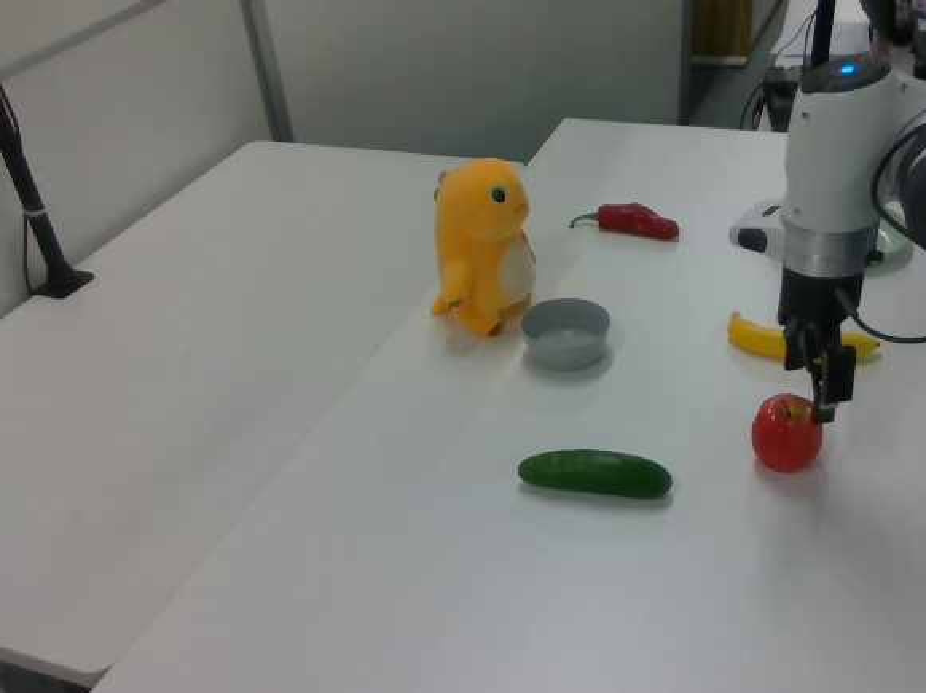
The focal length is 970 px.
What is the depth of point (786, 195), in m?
0.882
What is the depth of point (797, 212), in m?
0.866
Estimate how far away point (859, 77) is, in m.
0.792
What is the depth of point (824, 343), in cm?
93.1
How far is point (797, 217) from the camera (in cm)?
86.7
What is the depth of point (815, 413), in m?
0.975
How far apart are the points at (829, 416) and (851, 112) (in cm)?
31.5
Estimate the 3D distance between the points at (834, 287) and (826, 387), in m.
0.095
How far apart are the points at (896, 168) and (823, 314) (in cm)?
15.6
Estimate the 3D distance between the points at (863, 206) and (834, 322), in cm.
12.3
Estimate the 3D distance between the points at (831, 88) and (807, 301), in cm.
20.4
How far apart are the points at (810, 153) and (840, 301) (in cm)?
15.7
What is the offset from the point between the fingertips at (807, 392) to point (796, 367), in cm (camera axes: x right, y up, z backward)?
-0.2, 2.7, -3.4
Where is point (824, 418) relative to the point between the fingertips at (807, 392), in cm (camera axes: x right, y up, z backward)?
0.2, -2.5, 5.0
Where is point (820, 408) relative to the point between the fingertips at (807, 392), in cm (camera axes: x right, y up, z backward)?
-0.4, -1.5, 5.5
